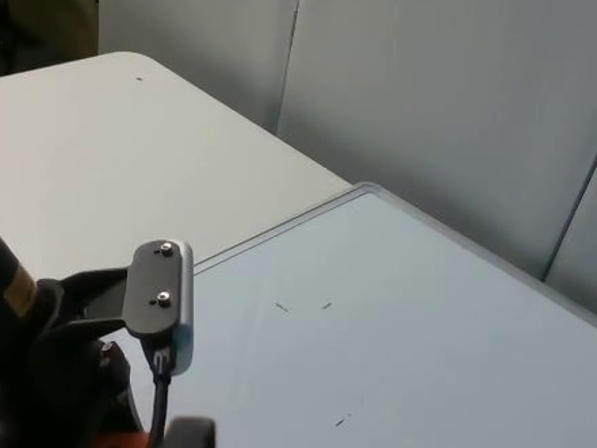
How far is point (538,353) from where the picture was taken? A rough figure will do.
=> 74 cm
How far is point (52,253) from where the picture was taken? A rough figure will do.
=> 74 cm
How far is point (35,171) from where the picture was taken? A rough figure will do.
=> 85 cm
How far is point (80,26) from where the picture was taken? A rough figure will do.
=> 216 cm
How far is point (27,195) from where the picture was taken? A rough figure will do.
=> 81 cm
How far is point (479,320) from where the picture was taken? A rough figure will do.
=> 76 cm
